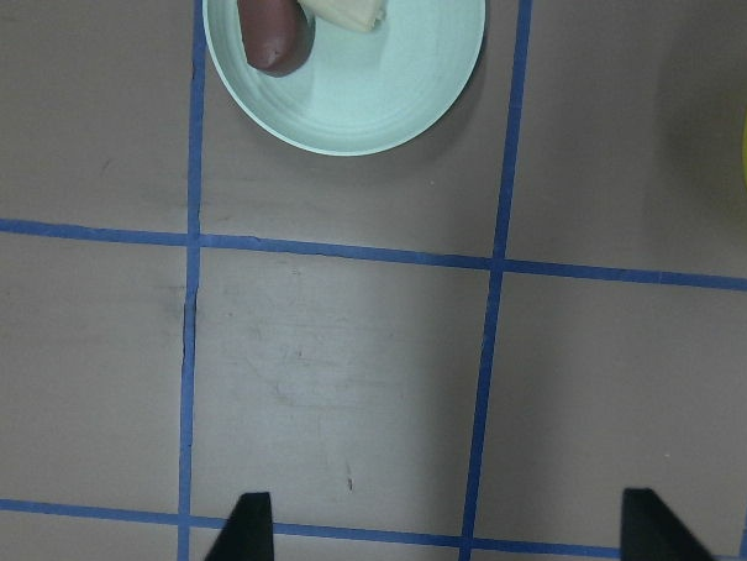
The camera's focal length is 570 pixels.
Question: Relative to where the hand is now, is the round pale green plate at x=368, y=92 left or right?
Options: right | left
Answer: left

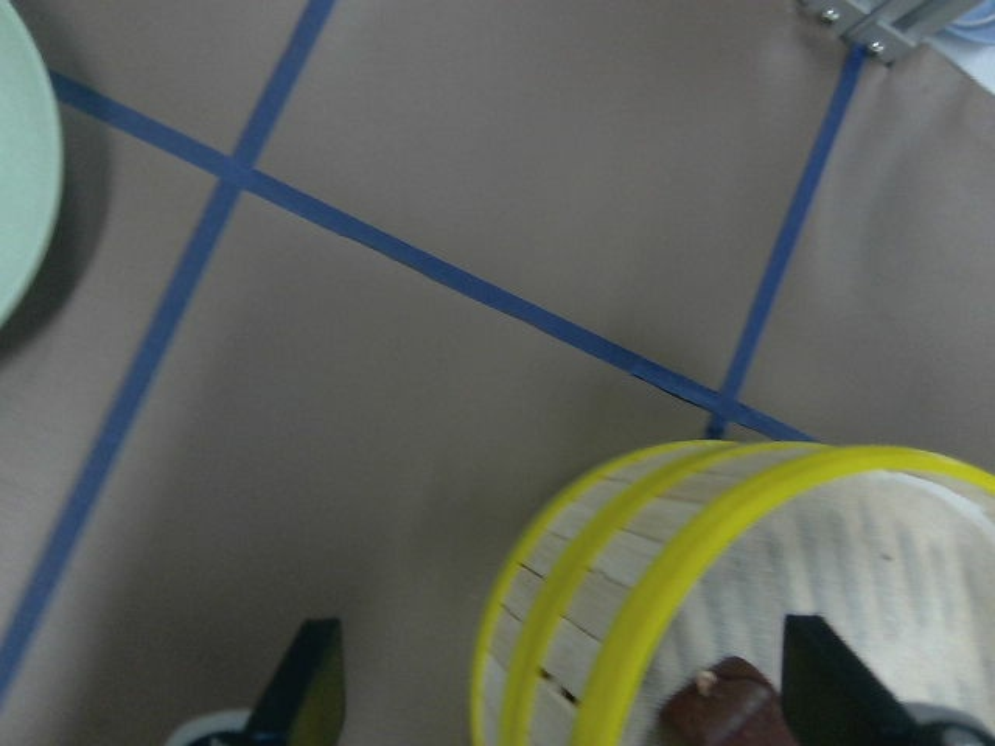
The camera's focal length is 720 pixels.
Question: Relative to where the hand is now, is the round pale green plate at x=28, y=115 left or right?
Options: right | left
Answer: left

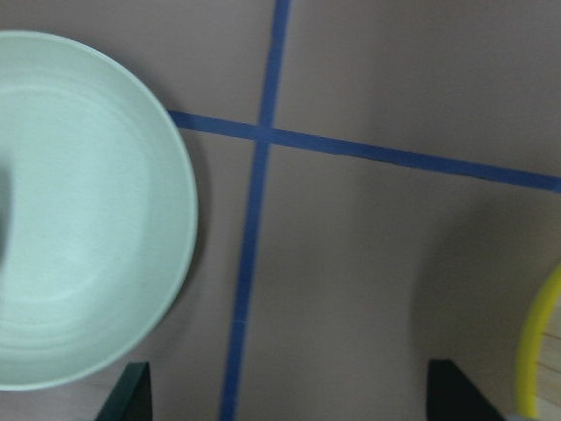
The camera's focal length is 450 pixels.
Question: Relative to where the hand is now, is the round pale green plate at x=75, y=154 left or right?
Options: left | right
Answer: left

